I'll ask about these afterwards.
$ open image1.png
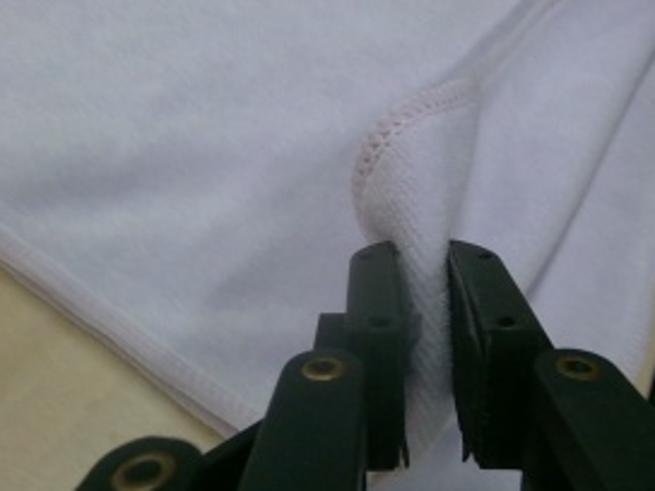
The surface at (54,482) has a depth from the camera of 5 inches.
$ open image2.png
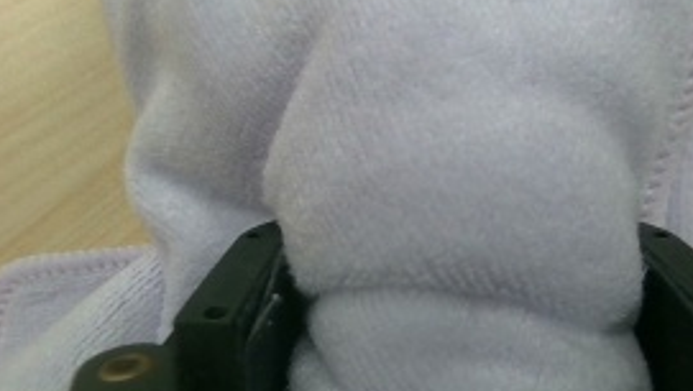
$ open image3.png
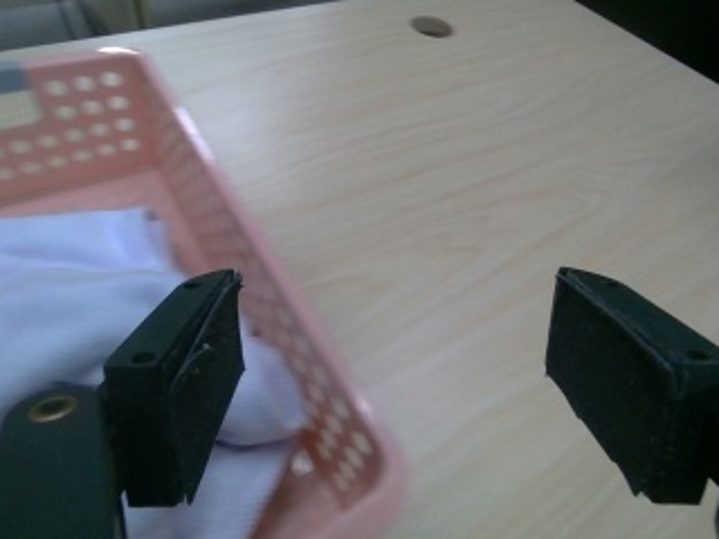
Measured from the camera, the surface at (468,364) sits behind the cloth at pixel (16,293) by 3 inches.
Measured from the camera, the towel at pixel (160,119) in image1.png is 7 inches away.
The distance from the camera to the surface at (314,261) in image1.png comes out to 6 inches.
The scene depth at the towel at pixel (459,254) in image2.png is 3 inches.
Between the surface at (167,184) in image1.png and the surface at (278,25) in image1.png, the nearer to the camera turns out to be the surface at (167,184) in image1.png.
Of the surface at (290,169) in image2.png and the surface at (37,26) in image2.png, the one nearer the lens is the surface at (290,169) in image2.png.
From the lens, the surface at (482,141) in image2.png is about 3 inches away.
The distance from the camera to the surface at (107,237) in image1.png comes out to 6 inches.
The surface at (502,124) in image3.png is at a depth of 18 inches.
